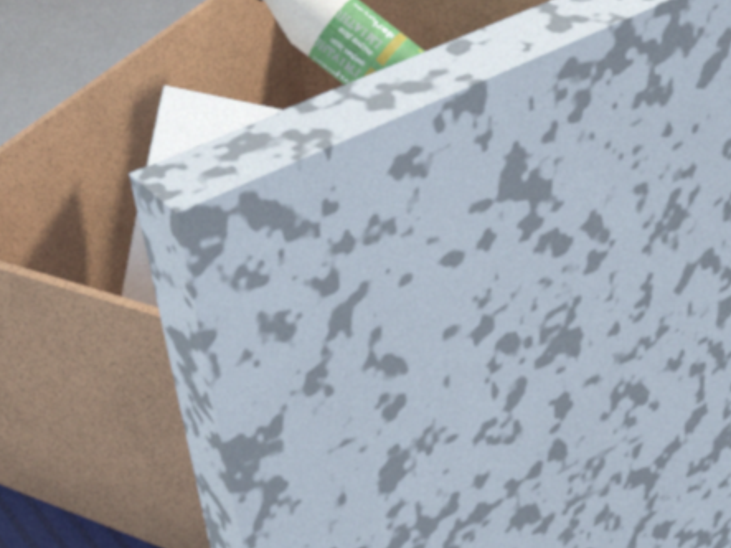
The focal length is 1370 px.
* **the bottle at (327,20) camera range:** 32.6 in
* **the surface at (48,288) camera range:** 26.3 in
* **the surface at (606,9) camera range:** 12.8 in
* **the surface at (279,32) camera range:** 39.4 in
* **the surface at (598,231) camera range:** 13.7 in
